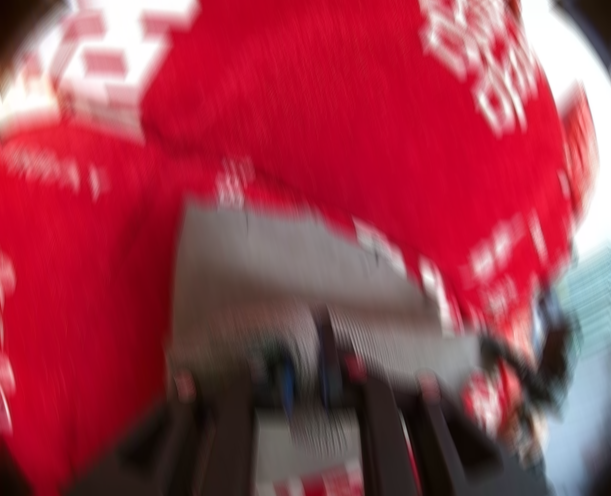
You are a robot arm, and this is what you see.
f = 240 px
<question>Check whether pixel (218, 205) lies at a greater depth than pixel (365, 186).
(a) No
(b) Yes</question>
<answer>(a)</answer>
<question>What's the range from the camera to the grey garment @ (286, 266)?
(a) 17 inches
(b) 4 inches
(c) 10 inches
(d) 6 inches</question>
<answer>(c)</answer>
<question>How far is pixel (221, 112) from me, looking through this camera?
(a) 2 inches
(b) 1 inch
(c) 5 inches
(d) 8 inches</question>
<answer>(d)</answer>
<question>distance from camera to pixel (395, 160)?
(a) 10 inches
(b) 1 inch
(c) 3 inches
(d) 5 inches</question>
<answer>(a)</answer>
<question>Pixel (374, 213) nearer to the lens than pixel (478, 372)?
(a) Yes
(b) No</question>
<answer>(b)</answer>
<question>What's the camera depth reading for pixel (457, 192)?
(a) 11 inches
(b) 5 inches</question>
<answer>(a)</answer>
